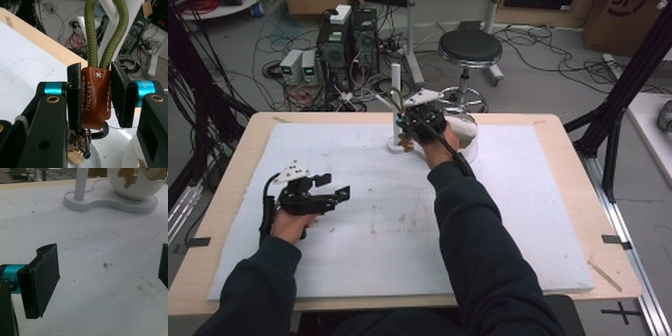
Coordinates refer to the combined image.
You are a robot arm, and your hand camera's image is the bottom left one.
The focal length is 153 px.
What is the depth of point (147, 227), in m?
0.305
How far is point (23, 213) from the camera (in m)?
0.251
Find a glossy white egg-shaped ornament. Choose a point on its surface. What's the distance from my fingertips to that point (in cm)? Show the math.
Where the fingertips would meet: at (108, 262), depth ≈ 11.4 cm
Glossy white egg-shaped ornament: at (136, 181), depth ≈ 30.6 cm
Forward = object depth − fingertip depth = 30.6 − 11.4 = 19.2 cm
Right of the fingertips ≈ 7.3 cm
Down from the fingertips ≈ -15.0 cm
Total distance = √(forward² + right² + down²) = √(19.2² + 7.3² + (-15.0)²) = 25.4 cm
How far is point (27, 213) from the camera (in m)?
0.254
